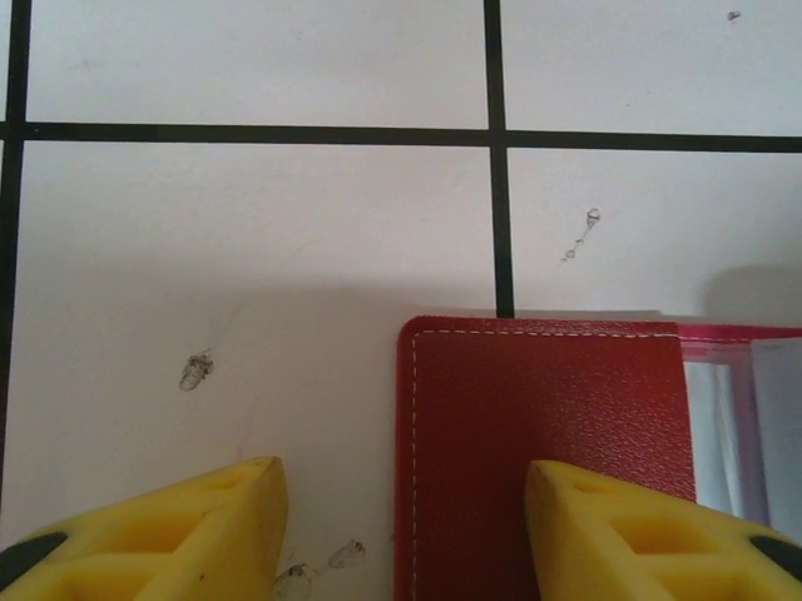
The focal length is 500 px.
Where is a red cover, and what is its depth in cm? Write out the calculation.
Position in the image: (499, 395)
Edge pixels: (396, 458), (691, 458)
Size in the image = 691 - 396 = 295 px
Physical size ≈ 5.8 cm
Depth = focal length × physical size / size in the image = 500 × 5.8 / 295 = 9.8 cm
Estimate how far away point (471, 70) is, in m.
0.11
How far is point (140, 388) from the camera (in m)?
0.10
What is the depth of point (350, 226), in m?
0.10
